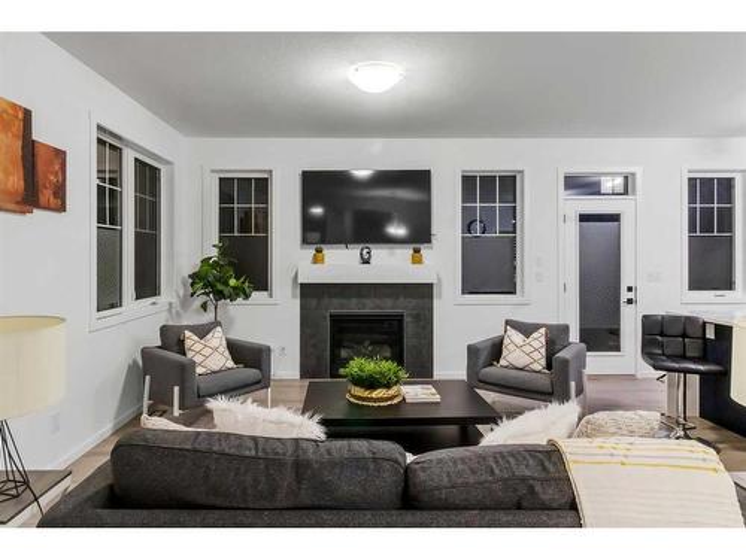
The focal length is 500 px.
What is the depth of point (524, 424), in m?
1.621
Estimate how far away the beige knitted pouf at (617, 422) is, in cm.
158.4
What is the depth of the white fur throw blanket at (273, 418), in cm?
162.0
